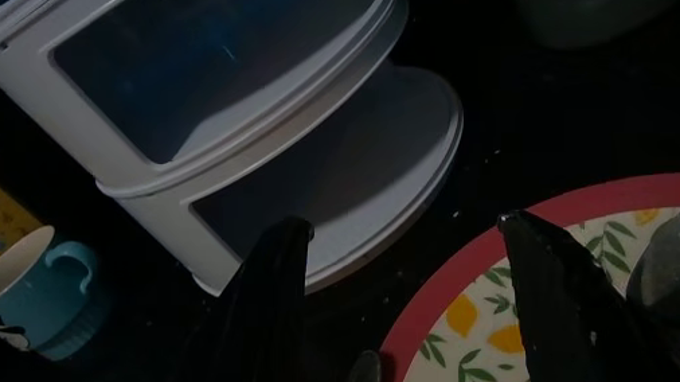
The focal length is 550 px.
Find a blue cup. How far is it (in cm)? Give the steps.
Location: (42, 299)
Opposite edges: (11, 343), (80, 244)
Apparent size = √((80 - 11)² + (343 - 244)²) = 121 px
Real size ≈ 9.4 cm
Distance from the camera = focal length × real size / apparent size = 550 × 9.4 / 121 = 42.7 cm
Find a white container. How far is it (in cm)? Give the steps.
Location: (362, 176)
Opposite edges: (183, 262), (461, 123)
Apparent size = √((461 - 183)² + (262 - 123)²) = 311 px
Real size ≈ 19.9 cm
Distance from the camera = focal length × real size / apparent size = 550 × 19.9 / 311 = 35.2 cm
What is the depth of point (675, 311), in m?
0.182
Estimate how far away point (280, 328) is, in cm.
7.8
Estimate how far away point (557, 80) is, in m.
0.366
